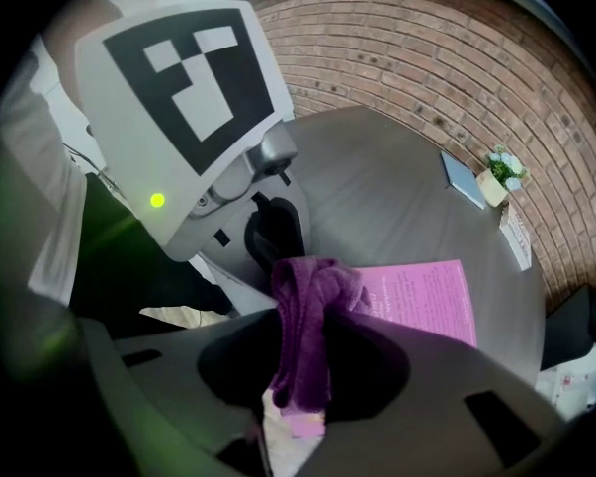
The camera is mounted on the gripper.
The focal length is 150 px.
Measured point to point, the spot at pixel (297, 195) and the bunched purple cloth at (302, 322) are 102 millimeters apart.
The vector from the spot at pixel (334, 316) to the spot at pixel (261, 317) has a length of 46 millimeters.
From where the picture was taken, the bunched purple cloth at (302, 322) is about 87 millimeters away.
